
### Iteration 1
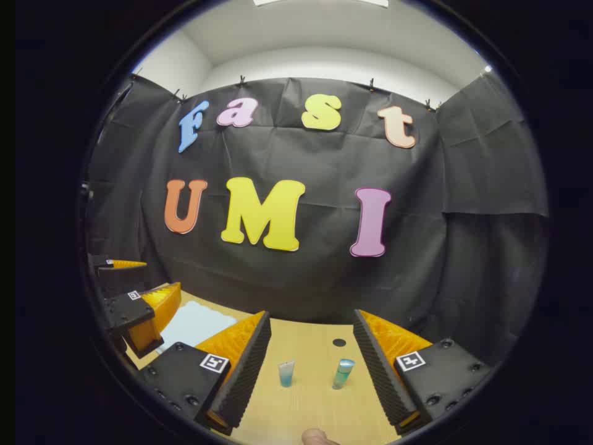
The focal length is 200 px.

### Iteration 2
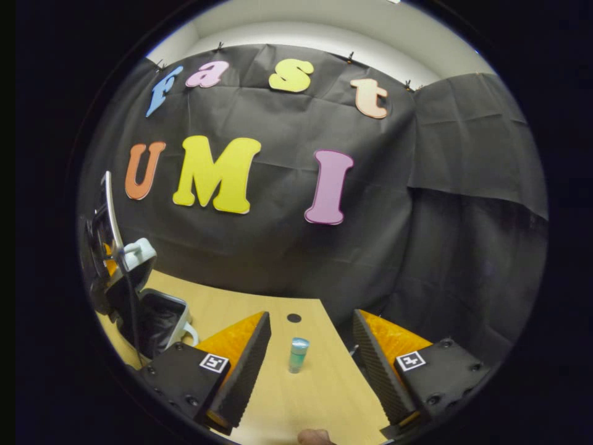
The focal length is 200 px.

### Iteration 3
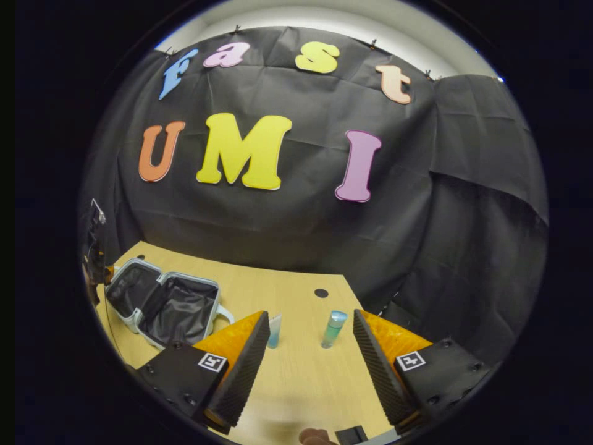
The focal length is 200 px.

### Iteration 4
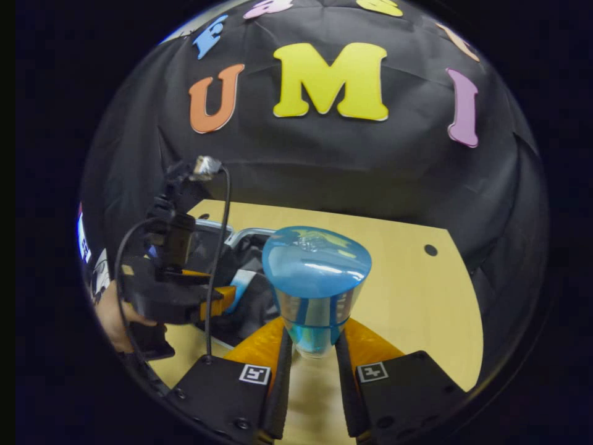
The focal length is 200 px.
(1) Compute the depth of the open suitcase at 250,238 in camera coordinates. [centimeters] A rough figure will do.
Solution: About 55 centimetres
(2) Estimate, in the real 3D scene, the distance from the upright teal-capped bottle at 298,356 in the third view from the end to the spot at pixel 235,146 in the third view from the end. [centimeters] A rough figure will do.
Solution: About 79 centimetres
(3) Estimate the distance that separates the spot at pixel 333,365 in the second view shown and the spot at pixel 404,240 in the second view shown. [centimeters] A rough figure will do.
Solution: About 73 centimetres
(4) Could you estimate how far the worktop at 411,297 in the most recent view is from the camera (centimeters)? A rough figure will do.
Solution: About 40 centimetres
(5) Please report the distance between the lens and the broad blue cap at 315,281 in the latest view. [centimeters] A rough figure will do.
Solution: About 6 centimetres
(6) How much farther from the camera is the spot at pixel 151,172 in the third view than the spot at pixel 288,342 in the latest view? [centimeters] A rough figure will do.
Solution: 64 centimetres
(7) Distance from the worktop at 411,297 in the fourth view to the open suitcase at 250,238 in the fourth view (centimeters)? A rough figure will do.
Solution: About 45 centimetres
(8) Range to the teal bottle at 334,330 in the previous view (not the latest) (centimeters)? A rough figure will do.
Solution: About 42 centimetres
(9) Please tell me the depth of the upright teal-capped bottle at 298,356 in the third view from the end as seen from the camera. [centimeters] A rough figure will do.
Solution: About 36 centimetres
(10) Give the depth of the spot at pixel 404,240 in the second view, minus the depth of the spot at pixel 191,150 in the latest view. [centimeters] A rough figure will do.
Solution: 12 centimetres
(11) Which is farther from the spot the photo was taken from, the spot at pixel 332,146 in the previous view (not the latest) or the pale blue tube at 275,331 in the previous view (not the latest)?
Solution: The spot at pixel 332,146 in the previous view (not the latest)
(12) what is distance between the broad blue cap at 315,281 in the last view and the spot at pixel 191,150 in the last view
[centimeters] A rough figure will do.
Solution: About 95 centimetres
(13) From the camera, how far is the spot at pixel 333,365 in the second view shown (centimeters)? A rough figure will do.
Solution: About 45 centimetres
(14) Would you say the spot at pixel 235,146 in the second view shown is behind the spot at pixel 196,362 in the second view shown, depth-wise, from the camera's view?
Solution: Yes
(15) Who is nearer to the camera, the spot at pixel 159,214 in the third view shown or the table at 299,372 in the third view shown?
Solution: The table at 299,372 in the third view shown
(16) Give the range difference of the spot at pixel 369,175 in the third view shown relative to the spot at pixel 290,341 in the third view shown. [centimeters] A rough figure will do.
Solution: About 29 centimetres
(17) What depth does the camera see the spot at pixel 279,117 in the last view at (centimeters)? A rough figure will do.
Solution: About 62 centimetres
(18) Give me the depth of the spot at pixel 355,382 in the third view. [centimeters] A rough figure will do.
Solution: About 34 centimetres
